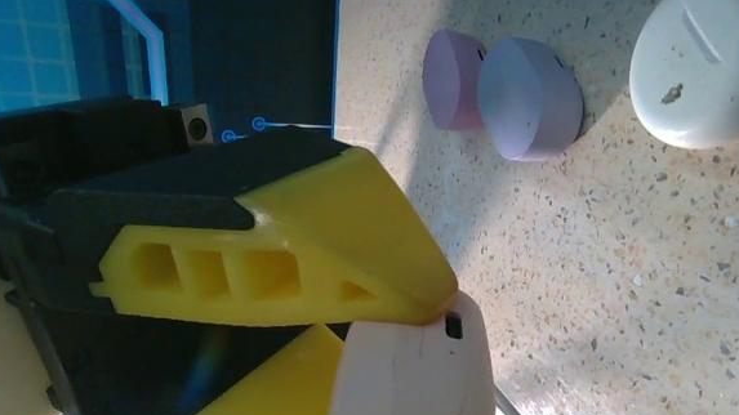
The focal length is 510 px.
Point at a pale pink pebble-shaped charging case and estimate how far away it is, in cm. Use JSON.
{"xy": [454, 54], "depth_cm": 26.5}
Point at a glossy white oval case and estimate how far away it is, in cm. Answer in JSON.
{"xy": [721, 57], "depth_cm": 12.9}
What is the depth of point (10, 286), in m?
0.11
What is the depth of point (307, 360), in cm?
13.8
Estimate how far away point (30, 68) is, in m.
0.57
